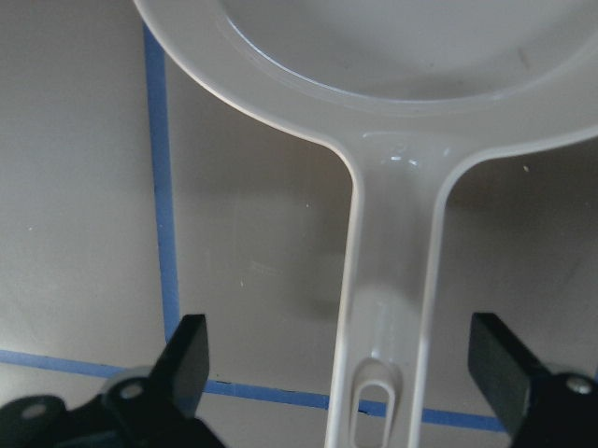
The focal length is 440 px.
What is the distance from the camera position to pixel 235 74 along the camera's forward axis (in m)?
0.179

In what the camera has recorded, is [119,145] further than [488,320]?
Yes

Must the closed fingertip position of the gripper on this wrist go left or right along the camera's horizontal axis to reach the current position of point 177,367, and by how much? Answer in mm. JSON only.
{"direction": "left", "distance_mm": 44}

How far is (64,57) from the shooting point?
216mm

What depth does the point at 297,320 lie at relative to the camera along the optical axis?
0.244 meters

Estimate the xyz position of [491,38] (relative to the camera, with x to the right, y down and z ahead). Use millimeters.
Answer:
(77, -76, 181)

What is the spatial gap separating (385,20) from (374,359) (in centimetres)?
14.1

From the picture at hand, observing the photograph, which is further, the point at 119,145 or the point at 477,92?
the point at 119,145

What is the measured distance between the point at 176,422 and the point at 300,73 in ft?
0.507

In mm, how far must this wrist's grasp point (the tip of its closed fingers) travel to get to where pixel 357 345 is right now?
22

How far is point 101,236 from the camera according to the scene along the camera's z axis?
0.802 feet

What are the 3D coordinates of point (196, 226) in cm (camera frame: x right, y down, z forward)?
(-5.9, 0.2, 23.5)

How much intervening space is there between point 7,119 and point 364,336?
216mm

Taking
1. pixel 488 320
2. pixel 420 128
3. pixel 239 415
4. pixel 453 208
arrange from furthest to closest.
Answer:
pixel 239 415, pixel 453 208, pixel 420 128, pixel 488 320

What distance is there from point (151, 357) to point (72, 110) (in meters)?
0.148

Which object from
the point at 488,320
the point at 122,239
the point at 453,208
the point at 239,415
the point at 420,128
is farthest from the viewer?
the point at 239,415

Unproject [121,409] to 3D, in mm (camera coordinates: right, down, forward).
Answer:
(-38, 39, 90)

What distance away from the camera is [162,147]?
224 mm

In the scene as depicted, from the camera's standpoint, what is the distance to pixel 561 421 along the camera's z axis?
0.077 meters

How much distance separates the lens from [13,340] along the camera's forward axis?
27.7 cm

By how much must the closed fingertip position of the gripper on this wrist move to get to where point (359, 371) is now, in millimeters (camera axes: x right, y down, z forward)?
(10, 22, 17)

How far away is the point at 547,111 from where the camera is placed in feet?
0.563

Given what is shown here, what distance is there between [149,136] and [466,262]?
17.3cm

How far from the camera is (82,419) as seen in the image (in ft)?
0.313

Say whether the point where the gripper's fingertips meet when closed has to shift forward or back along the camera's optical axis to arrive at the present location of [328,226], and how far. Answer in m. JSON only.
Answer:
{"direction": "forward", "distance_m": 0.065}

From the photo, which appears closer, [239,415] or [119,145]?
[119,145]

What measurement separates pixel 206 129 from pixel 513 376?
0.559ft
